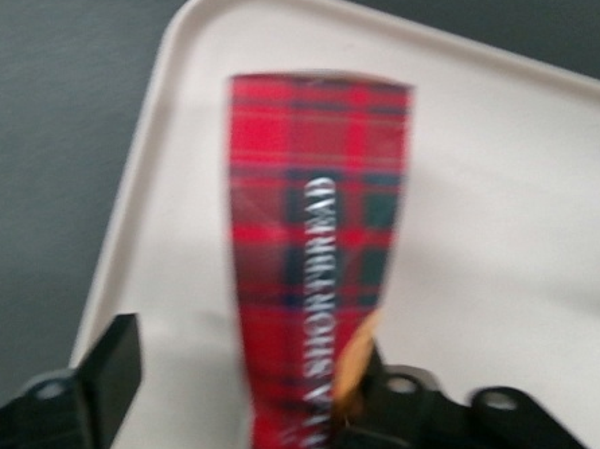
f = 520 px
To center the gripper on the box at <318, 237>, go left or right?
Answer: right
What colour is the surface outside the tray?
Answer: Dark grey
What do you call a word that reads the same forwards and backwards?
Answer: A word like that is called a palindrome.
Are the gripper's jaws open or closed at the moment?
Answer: The gripper looks open, with its two black jaws set well apart.
The box at <318, 237> — depth? (in inches)
Answer: 4.3
From the fingertips, how would one move along the gripper's axes to arrive at the cream tray at <540, 237>? (in inches)
Answer: right by 4.9, up by 0.4 and forward by 2.2
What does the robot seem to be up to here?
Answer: It seems to be picking up or putting down a packet of shortbread over a tray.
